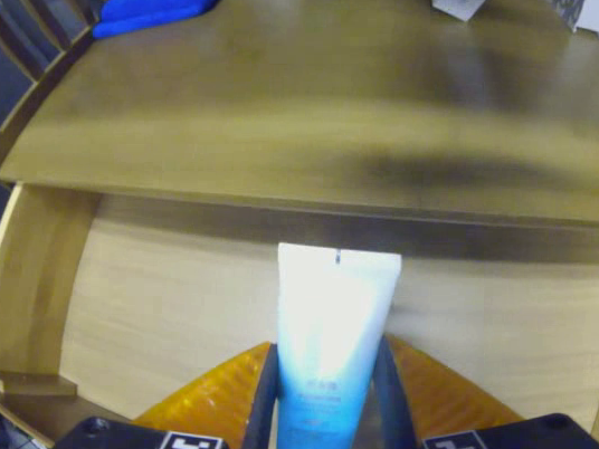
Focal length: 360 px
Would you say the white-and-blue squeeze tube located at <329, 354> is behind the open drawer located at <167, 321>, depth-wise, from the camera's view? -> No.
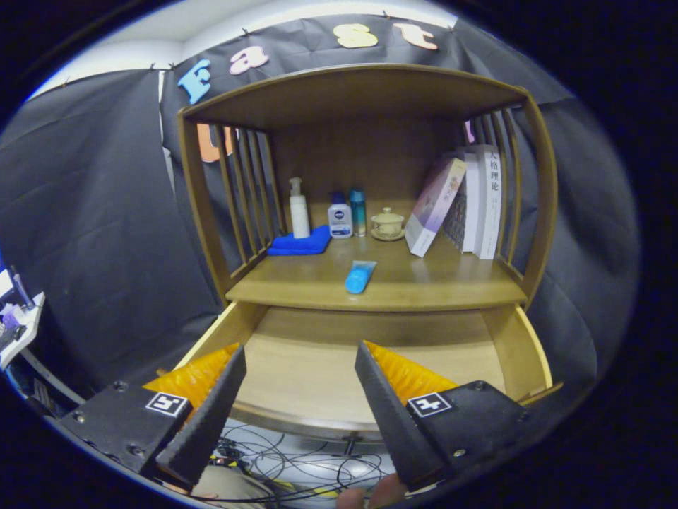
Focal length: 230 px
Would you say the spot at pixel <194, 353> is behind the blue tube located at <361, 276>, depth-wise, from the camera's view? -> No.
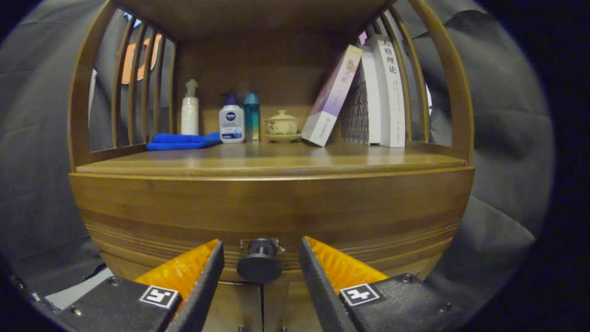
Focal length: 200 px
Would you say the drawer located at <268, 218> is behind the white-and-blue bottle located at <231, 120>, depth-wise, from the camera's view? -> No.
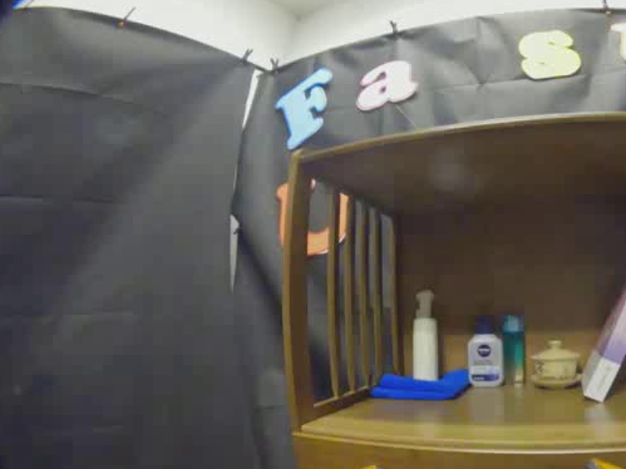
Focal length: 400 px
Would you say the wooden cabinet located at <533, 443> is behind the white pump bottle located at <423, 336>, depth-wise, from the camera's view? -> No.
